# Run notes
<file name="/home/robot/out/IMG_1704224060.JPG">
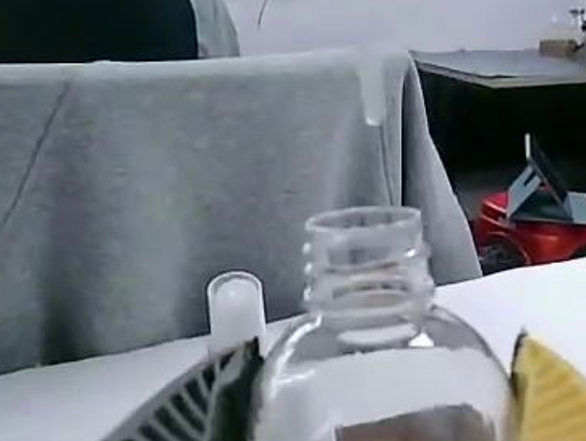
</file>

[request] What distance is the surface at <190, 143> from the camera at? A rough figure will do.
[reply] around 50 cm
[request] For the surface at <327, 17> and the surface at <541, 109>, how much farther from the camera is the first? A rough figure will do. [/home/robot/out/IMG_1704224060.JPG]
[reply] around 32 cm
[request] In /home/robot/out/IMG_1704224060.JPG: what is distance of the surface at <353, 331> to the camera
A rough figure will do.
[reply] around 11 cm
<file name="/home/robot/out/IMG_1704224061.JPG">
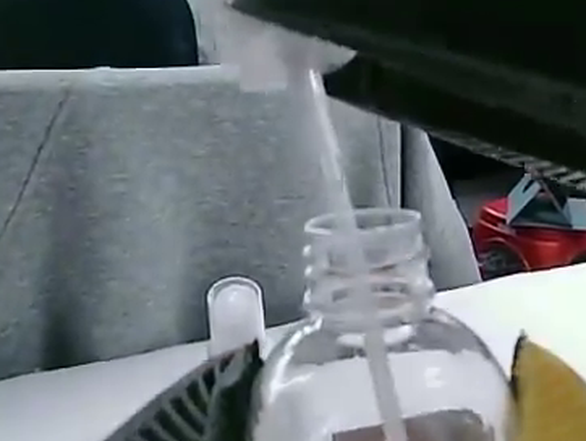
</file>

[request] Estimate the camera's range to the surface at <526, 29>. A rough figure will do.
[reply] around 8 cm
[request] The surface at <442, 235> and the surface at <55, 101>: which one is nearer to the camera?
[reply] the surface at <55, 101>
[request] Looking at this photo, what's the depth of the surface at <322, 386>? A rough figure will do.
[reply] around 11 cm
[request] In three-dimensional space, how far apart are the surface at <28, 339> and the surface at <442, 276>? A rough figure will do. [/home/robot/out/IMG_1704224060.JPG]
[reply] around 32 cm
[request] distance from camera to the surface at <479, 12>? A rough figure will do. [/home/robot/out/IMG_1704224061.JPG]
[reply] around 8 cm
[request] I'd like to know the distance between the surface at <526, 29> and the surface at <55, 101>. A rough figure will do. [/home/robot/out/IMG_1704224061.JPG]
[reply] around 43 cm
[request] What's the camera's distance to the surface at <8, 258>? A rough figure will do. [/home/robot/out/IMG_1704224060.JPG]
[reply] around 48 cm
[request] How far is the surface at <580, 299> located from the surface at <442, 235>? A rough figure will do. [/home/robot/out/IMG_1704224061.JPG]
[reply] around 12 cm
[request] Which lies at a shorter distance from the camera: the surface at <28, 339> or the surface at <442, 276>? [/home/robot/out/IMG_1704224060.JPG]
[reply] the surface at <28, 339>
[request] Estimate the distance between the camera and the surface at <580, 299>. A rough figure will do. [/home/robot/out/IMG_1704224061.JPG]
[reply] around 55 cm
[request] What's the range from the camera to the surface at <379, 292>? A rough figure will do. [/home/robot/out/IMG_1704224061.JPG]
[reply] around 11 cm
